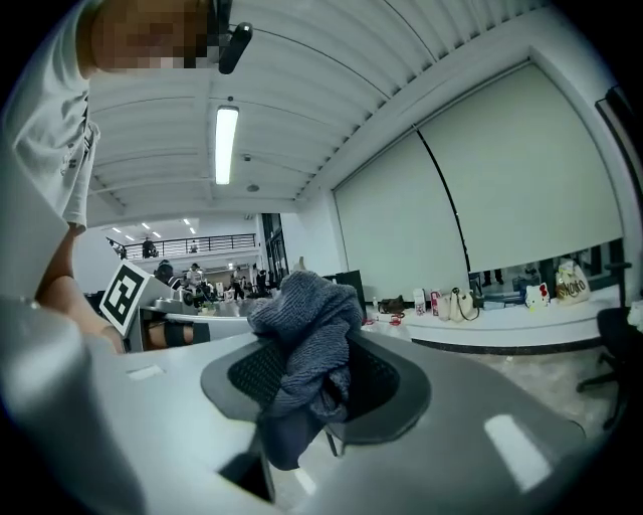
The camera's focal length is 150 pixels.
Along the viewing direction, how far away is point [404, 315]? In meters, please.
Answer: 1.72
How much further from the lens than point [224, 140] is point [369, 219]? In meters, please.
Answer: 1.09
Now find how far point [224, 140] is from point [371, 197]. In meters, please.
Answer: 2.03
How far is point [266, 173] from me, looking through this camera? In meters, please.
Answer: 2.41
Which is farther away in this picture, point [325, 208] or point [371, 197]?
Answer: point [325, 208]
How far off is point [369, 186] from whoever took this picture? In meters, please.
Answer: 2.16
